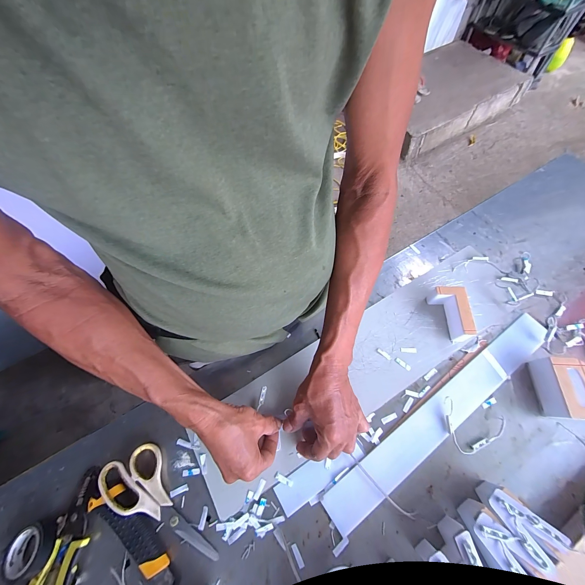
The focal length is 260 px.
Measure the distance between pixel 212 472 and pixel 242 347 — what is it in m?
0.185

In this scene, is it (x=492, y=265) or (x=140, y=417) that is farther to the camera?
(x=492, y=265)

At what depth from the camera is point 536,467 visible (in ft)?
1.208

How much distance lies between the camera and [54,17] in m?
0.108

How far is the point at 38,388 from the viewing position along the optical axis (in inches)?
44.61

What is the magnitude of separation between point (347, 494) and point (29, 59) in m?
0.489

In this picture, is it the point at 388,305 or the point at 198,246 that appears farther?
the point at 388,305

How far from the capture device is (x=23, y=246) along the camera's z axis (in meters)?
0.237

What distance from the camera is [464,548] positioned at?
11.78 inches

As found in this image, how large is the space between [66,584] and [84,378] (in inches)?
41.77

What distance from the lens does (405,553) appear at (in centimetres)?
33.3

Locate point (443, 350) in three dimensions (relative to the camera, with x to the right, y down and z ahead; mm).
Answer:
(254, 97, 440)

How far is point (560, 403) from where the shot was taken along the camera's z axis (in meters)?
0.368

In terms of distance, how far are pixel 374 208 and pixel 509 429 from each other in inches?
15.04

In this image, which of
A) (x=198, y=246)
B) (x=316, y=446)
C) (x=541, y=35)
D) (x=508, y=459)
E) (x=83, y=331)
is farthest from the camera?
(x=541, y=35)

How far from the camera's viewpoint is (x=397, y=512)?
1.142 ft

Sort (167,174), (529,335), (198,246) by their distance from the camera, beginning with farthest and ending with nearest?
(529,335) > (198,246) > (167,174)

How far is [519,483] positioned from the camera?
0.359 meters

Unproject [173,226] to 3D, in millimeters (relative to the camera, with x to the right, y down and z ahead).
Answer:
(-102, -56, 223)

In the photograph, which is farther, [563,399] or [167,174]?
[563,399]

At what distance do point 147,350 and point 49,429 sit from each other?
1.267 metres

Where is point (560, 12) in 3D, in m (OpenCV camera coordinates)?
(1.607, -1.684, 1.574)

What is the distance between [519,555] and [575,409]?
7.72 inches
